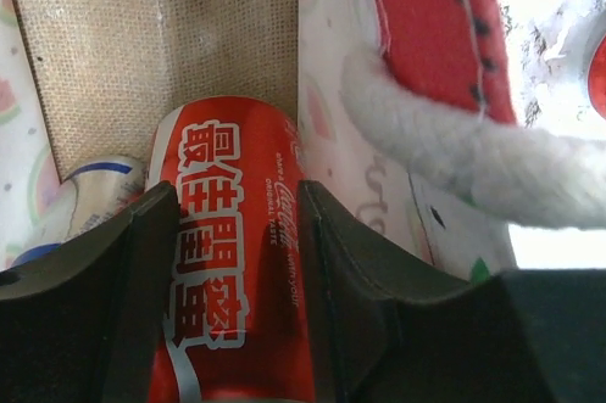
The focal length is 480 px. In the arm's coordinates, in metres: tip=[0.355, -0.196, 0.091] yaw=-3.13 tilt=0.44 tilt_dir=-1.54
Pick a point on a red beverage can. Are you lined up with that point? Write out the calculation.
Red beverage can: at (233, 356)
Going straight down, the gripper lands at: (237, 189)
Error right in the picture ≈ 0.001 m
Error up in the picture ≈ -0.021 m
Picture right, in the arm's axes = (cos(yaw), sin(yaw)) = (cos(-3.13), sin(-3.13)) = (-1.000, -0.012)
Picture up, in the arm's axes = (-sin(yaw), cos(yaw)) = (0.012, -1.000)
Move = error right * picture right + error up * picture up = 0.001 * (-1.000, -0.012) + (-0.021) * (0.012, -1.000) = (-0.001, 0.021) m
New position = tip + move = (0.355, -0.196) + (-0.001, 0.021) = (0.354, -0.175) m
Distance to move = sqrt((-0.001)^2 + 0.021^2) = 0.021 m
Lined up (within 0.02 m)? 0.021 >= 0.02, so no
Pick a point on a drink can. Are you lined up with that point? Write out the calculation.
Drink can: at (103, 185)
Going straight down, the gripper lands at: (237, 189)
Error right in the picture ≈ -0.059 m
Error up in the picture ≈ -0.027 m
Picture right, in the arm's axes = (cos(yaw), sin(yaw)) = (cos(-3.13), sin(-3.13)) = (-1.000, -0.012)
Picture up, in the arm's axes = (-sin(yaw), cos(yaw)) = (0.012, -1.000)
Move = error right * picture right + error up * picture up = -0.059 * (-1.000, -0.012) + (-0.027) * (0.012, -1.000) = (0.059, 0.028) m
New position = tip + move = (0.355, -0.196) + (0.059, 0.028) = (0.414, -0.168) m
Distance to move = sqrt(0.059^2 + 0.028^2) = 0.065 m
Lined up (within 0.02 m)? 0.065 >= 0.02, so no
